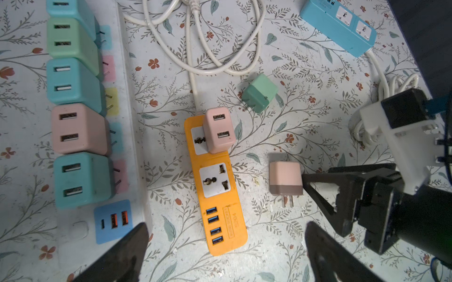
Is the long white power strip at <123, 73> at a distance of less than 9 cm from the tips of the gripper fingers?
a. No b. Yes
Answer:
a
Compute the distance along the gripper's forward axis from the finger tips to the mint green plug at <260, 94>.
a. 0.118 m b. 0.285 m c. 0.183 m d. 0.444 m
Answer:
c
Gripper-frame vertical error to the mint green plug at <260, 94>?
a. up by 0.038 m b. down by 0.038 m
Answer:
a
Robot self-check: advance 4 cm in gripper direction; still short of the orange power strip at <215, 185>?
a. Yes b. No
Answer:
a
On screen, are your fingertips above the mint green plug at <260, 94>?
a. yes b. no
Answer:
b
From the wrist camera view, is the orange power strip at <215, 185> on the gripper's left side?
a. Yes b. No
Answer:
a
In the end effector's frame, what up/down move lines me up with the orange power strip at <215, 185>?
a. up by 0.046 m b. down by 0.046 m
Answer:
b
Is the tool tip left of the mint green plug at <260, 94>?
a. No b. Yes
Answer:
b
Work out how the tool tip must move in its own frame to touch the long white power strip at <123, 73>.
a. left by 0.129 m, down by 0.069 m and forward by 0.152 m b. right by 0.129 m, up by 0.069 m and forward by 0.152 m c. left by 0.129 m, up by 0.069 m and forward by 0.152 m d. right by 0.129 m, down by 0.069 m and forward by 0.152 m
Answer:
c
